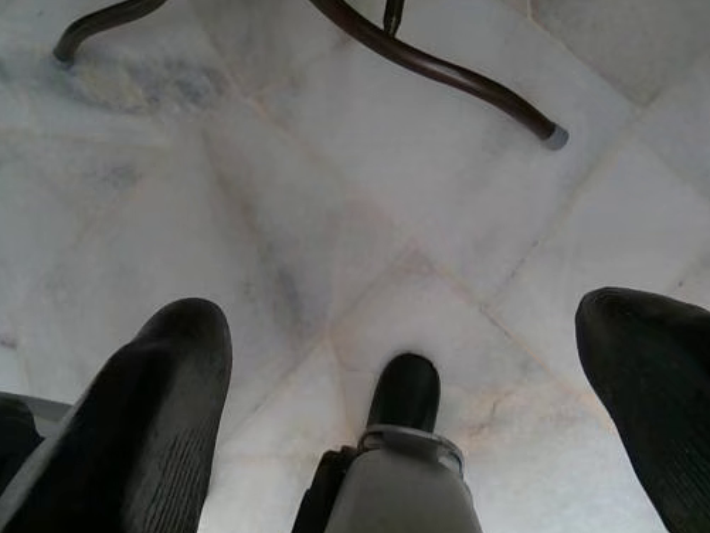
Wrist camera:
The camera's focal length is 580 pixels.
Question: depth from camera for the spot at pixel x=207, y=10
I need it in m.
Answer: 0.72 m

Question: How far into the scene is the spot at pixel x=500, y=452, counting from the camera? I need it in m.
Answer: 0.61 m

Question: Say how far the spot at pixel x=500, y=452 is from the spot at pixel x=207, y=10. I need it in m.
Answer: 0.63 m

